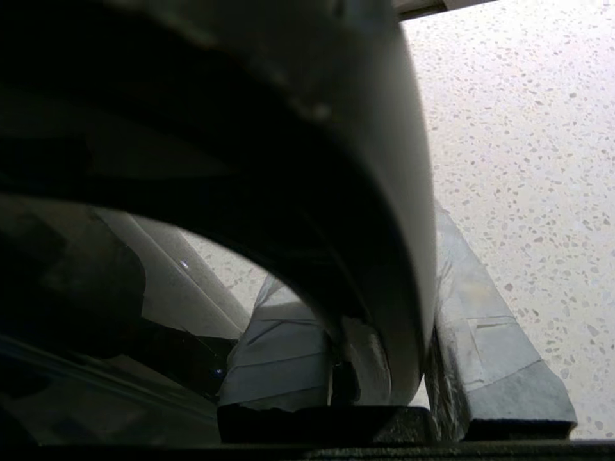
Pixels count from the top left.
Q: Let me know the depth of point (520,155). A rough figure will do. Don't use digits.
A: twenty-five centimetres
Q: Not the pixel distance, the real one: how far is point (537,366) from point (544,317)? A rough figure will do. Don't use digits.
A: sixteen centimetres
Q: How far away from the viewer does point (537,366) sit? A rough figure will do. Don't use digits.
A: seven centimetres
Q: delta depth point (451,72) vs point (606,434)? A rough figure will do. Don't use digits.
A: thirteen centimetres
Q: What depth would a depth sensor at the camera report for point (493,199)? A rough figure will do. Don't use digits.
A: twenty-four centimetres
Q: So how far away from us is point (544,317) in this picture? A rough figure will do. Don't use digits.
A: twenty centimetres
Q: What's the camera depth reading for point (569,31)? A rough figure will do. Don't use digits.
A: thirty centimetres
